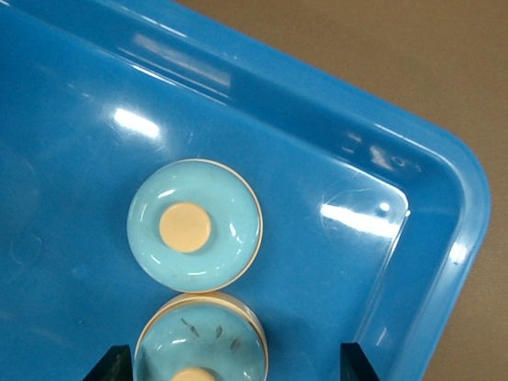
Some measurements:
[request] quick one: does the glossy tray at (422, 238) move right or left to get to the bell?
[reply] Left.
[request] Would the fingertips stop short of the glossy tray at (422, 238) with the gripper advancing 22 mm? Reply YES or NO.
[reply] NO.
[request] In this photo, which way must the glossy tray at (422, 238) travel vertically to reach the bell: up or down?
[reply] Down.
